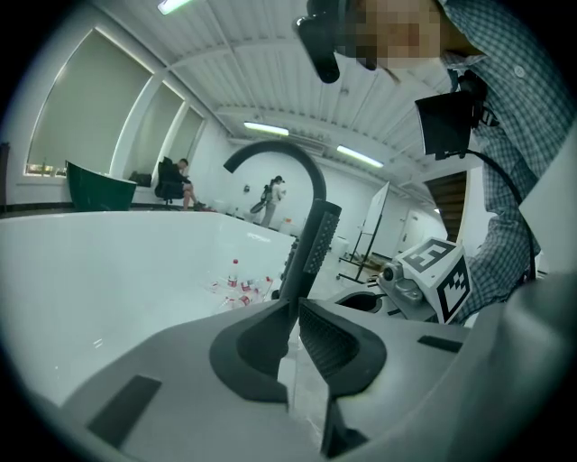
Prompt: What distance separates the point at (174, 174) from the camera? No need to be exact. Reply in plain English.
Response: The point at (174, 174) has a depth from the camera of 212 cm.

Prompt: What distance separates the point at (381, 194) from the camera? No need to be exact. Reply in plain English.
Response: The point at (381, 194) has a depth from the camera of 203 cm.

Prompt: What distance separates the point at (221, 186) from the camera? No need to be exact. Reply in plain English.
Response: The point at (221, 186) has a depth from the camera of 431 cm.

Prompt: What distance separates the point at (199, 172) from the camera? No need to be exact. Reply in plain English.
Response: The point at (199, 172) has a depth from the camera of 334 cm.

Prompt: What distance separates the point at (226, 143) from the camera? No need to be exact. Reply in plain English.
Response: The point at (226, 143) has a depth from the camera of 387 cm.

